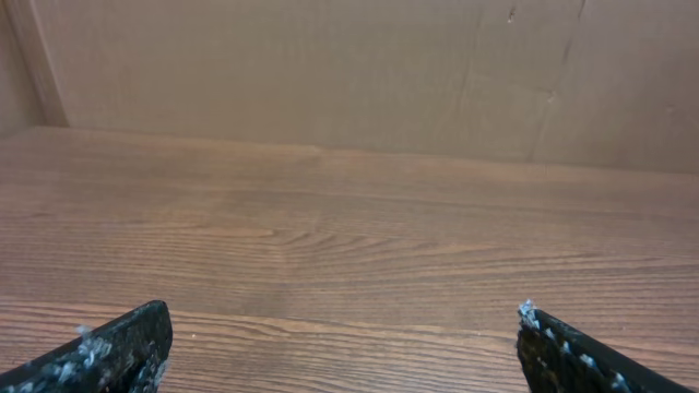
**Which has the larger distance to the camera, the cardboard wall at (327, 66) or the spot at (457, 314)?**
The cardboard wall at (327, 66)

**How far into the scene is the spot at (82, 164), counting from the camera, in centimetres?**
Approx. 51.8 cm

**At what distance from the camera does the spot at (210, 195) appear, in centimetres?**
Approx. 46.6 cm

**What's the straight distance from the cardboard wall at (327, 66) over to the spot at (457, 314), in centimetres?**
Approx. 42.4 cm

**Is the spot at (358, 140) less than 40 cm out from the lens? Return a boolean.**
False

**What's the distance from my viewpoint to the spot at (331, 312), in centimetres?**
Approx. 31.1 cm

